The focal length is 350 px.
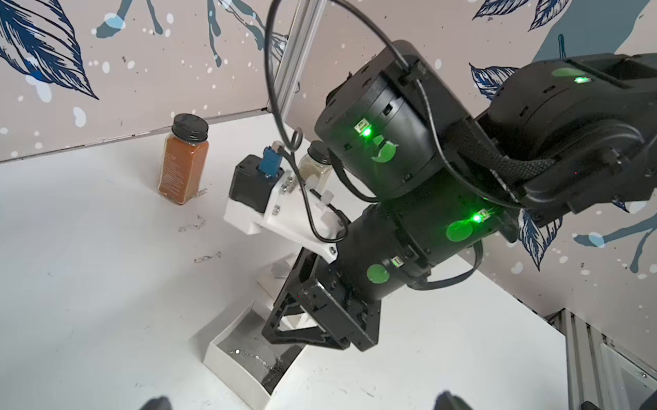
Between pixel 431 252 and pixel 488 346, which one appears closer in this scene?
pixel 431 252

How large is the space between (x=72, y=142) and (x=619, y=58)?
0.60 metres

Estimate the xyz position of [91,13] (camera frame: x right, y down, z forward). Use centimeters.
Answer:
(-30.1, -22.7, 42.6)

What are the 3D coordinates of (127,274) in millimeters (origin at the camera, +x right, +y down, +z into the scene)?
(-213, 69, 352)

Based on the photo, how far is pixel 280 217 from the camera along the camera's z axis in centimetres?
25.3

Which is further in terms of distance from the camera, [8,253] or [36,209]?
[36,209]

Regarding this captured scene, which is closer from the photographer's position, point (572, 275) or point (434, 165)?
point (434, 165)

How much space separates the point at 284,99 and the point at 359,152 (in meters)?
0.69

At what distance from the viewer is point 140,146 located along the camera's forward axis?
514 mm

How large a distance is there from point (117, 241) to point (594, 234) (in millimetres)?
746

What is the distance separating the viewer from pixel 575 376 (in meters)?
0.55

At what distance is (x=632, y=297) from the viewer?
25.39 inches

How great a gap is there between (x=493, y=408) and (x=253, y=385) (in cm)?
31.1

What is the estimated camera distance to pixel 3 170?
0.38m

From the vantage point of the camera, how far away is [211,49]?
2.031ft

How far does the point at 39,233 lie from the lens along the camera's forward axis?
342 mm

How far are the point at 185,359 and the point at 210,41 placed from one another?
0.51 meters

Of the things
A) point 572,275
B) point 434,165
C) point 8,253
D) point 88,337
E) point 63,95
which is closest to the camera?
point 434,165

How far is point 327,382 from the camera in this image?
14.35 inches

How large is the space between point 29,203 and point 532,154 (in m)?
0.47

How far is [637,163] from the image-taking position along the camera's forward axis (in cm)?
17.1

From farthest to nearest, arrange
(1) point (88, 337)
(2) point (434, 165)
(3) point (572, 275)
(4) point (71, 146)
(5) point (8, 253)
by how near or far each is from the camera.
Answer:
(3) point (572, 275) > (4) point (71, 146) > (5) point (8, 253) > (1) point (88, 337) > (2) point (434, 165)

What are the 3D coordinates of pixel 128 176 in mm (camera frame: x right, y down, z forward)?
(-273, -36, 457)
